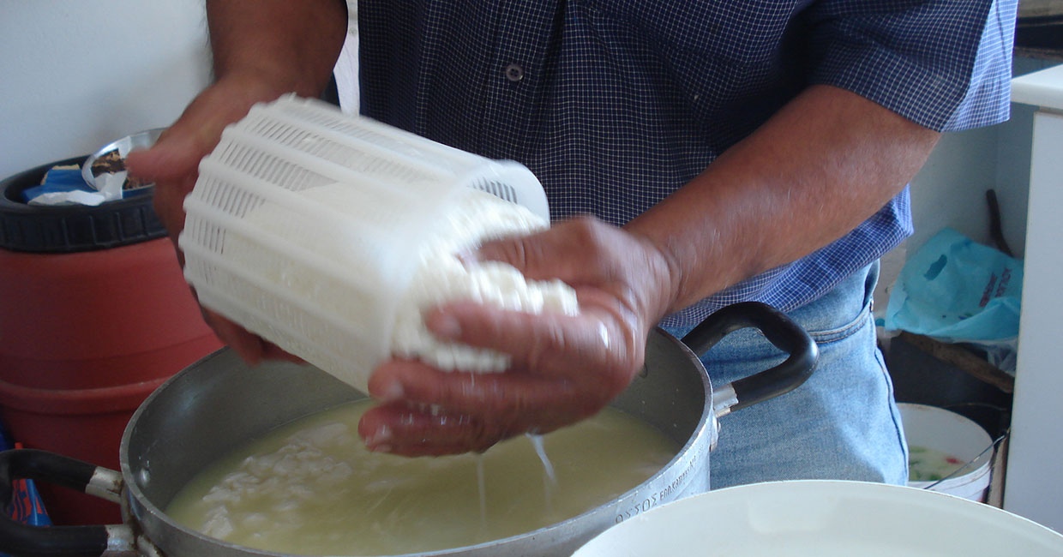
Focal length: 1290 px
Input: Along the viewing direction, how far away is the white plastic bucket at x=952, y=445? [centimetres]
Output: 133.3cm.
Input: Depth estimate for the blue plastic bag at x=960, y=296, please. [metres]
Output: 1.460m.
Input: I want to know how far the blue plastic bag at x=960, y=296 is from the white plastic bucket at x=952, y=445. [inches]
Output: 8.1in.
